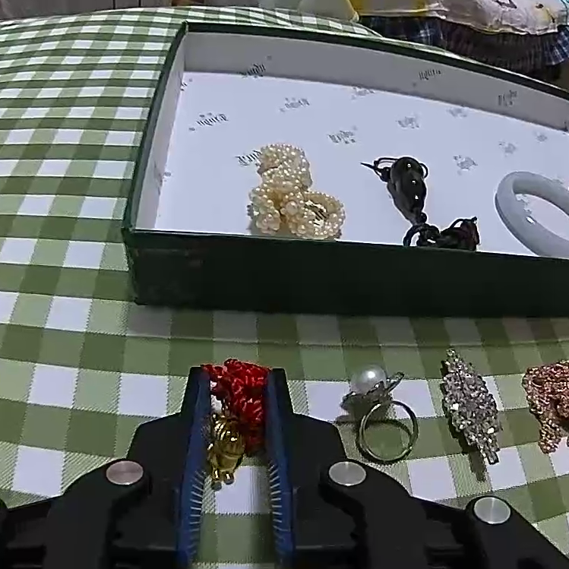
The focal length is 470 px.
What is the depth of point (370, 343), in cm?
15.8
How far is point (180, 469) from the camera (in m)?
0.082
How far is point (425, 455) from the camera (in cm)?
12.9
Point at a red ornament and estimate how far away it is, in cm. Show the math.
Location: (239, 383)
Edges: (233, 359), (261, 445)
Apparent size = sqrt((261 - 233)**2 + (445 - 359)**2) = 90 px
Physical size ~ 2.6 cm
Depth = focal length * physical size / apparent size = 470 * 2.6 / 90 = 13.6 cm
